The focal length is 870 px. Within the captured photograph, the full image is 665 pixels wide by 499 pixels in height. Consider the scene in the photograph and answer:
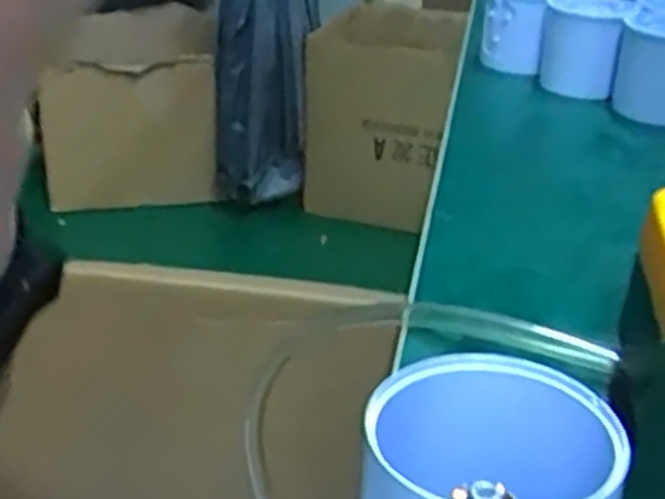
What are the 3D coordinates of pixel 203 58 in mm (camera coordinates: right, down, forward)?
(-296, -438, 2007)

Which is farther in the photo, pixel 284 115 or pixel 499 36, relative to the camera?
pixel 284 115

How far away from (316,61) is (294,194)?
1.063 ft

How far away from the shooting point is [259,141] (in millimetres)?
1939

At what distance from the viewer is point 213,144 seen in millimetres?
2053

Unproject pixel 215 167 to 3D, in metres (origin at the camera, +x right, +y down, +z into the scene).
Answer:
(-0.278, -0.195, 2.063)

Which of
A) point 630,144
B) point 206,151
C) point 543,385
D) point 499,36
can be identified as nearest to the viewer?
point 543,385

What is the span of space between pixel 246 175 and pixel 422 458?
1.745 meters

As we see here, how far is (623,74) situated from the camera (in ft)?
1.713

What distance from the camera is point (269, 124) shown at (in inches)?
78.61

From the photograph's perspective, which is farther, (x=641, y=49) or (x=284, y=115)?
(x=284, y=115)

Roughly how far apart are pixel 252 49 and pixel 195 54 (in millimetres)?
211

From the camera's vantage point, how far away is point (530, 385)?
19.0 centimetres

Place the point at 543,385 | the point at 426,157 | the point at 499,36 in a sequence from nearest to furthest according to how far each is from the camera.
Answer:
the point at 543,385
the point at 499,36
the point at 426,157

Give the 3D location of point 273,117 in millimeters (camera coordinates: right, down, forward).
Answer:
(-135, -302, 1989)

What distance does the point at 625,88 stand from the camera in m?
0.527

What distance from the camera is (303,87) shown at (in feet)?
6.590

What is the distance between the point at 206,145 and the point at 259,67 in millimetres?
262

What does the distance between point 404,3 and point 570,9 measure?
1.716 meters

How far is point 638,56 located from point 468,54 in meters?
0.112

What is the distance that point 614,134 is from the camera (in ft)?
1.646

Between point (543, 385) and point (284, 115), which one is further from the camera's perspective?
point (284, 115)

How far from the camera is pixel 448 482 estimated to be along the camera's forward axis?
223 mm
